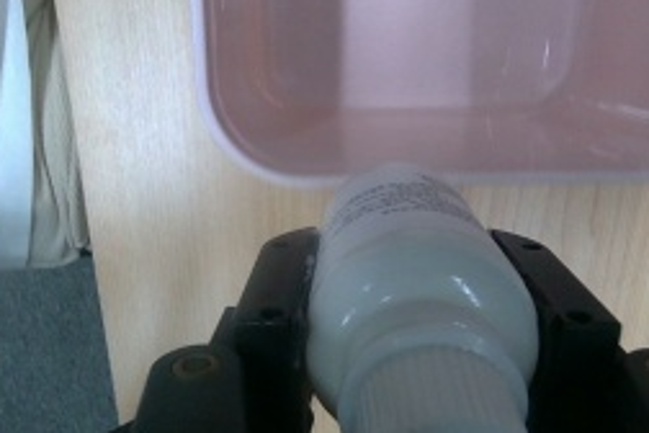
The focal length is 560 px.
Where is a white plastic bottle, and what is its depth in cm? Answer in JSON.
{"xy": [423, 344], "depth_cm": 6.7}
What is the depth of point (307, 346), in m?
0.08
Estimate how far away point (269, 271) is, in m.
0.09
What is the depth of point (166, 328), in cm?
29.5
